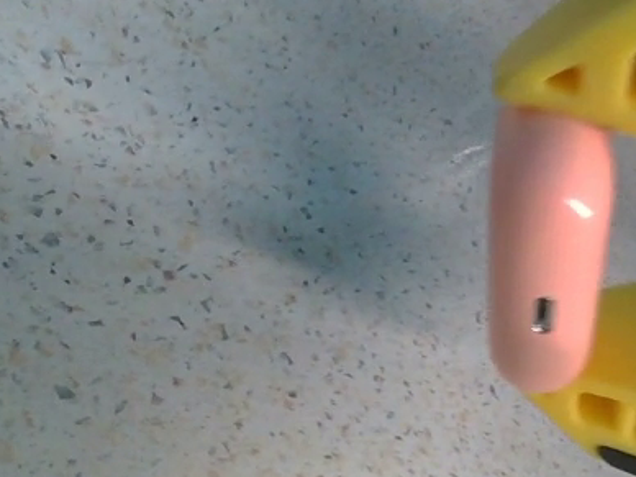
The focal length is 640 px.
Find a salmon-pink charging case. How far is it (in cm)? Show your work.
Location: (553, 161)
Edge pixels: (488, 248), (604, 252)
Span in pixels = sqrt((604 - 488)^2 + (252 - 248)^2) = 116 px
Actual span ≈ 2.0 cm
Depth = focal length * actual span / span in pixels = 640 * 2.0 / 116 = 11.0 cm
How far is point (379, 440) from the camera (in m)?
0.210
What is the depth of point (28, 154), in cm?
14.5
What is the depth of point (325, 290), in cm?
20.8
